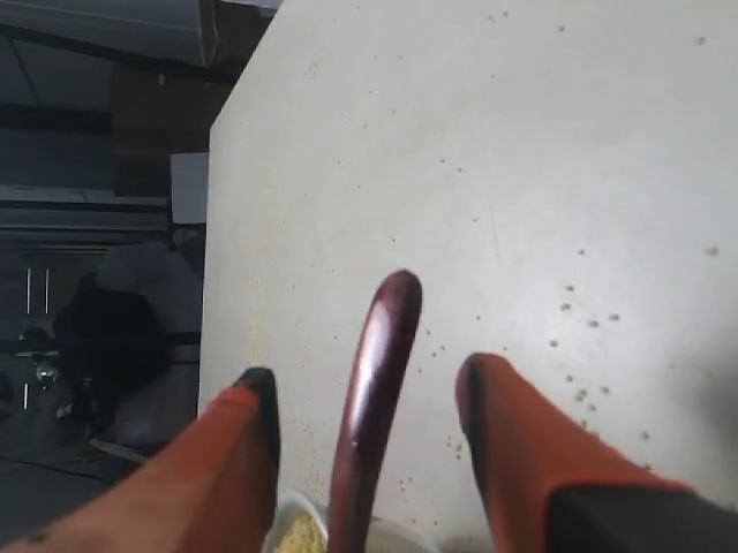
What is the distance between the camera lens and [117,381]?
5.612 ft

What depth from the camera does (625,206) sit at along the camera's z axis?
0.14 meters

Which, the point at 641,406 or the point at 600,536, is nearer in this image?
the point at 600,536

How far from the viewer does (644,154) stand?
0.432 feet

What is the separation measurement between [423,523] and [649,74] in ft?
0.58

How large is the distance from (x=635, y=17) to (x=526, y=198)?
5.5 cm

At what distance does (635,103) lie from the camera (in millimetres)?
134

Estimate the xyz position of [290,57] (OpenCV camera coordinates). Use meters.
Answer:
(-0.060, -0.153, 0.446)

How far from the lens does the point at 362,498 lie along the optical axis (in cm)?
12.4

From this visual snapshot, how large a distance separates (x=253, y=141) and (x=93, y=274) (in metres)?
1.38

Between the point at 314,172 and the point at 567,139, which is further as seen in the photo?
the point at 314,172

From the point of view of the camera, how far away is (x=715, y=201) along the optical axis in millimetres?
115

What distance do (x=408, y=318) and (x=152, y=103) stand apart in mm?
1748

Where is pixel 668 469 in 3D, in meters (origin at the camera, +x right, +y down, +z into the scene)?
(0.064, 0.046, 0.123)

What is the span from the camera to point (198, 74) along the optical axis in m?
0.87

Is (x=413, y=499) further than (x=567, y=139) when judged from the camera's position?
Yes

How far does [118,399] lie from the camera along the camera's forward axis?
1711mm

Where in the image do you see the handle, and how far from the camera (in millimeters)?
[385, 322], 116 millimeters
